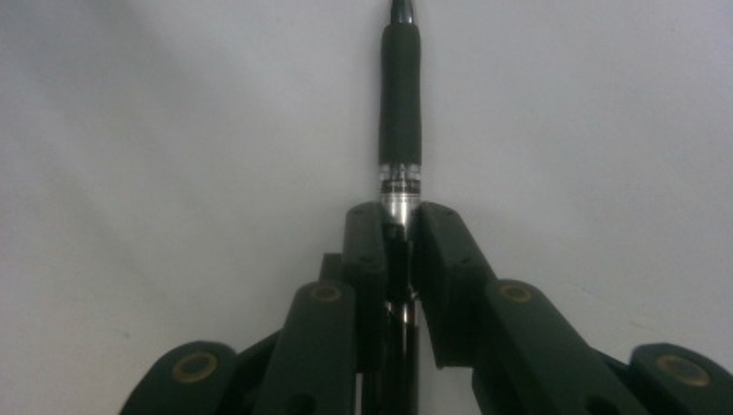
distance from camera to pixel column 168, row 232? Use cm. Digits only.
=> 11.5
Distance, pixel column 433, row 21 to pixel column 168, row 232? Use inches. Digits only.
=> 4.1
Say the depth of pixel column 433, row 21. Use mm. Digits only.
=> 115
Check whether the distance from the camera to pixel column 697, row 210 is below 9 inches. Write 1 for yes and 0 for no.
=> 1
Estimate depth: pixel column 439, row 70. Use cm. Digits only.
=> 11.5
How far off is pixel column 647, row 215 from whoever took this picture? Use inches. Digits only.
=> 4.5
